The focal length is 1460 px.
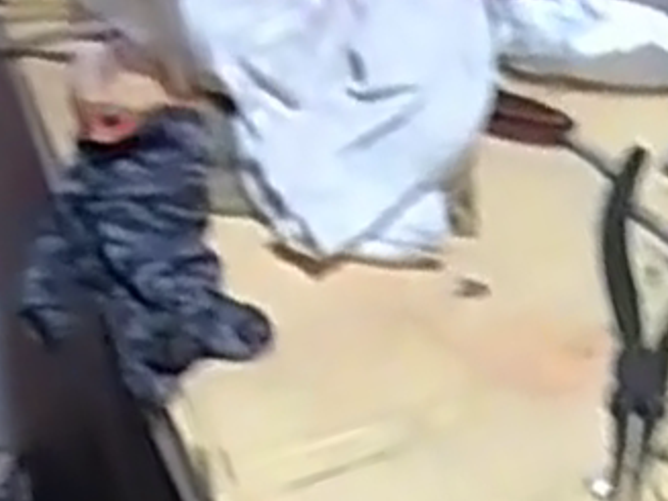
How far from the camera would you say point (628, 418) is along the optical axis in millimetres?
577

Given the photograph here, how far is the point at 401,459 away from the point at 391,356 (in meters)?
0.052

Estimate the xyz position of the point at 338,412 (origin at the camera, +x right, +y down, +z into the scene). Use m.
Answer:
(0.002, 0.063, 0.579)

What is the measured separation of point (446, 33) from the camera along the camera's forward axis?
26.86 inches

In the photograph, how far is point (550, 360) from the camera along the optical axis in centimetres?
59.8

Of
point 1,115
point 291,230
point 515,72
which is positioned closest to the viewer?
point 291,230

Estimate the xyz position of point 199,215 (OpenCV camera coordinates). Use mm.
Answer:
(-56, -15, 627)

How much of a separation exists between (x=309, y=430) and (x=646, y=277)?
169 millimetres

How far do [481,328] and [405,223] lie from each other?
2.40 inches

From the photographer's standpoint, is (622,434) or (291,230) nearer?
(622,434)

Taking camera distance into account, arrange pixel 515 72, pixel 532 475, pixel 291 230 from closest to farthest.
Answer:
pixel 532 475 → pixel 291 230 → pixel 515 72

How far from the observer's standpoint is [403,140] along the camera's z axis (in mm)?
664

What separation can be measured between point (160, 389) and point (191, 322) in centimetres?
2.9

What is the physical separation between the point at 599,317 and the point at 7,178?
445 millimetres

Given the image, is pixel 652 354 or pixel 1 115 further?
pixel 1 115

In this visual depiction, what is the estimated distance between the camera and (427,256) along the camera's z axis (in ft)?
2.106

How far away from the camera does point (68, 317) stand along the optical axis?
613 mm

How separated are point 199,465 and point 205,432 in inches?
0.56

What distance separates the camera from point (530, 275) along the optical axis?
0.636 meters

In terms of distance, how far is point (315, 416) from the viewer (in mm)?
579

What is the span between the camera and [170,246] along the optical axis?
615 mm

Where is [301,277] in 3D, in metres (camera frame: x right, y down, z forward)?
(-0.014, 0.012, 0.643)
